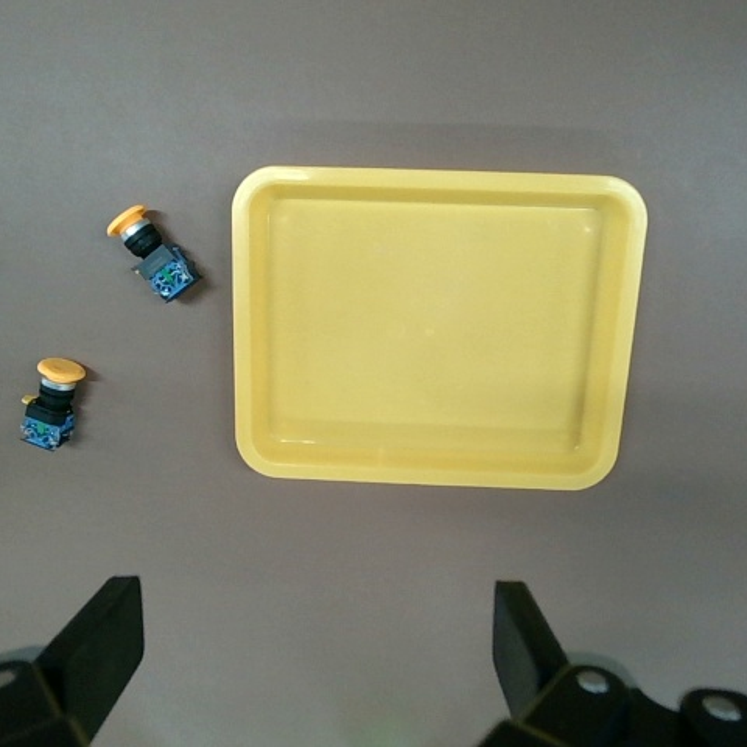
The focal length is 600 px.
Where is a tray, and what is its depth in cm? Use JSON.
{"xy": [434, 319], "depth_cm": 52.6}
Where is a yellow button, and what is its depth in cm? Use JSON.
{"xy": [58, 369], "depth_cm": 52.7}
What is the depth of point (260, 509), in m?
0.57
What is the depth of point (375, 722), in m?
0.62
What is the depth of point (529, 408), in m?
0.54
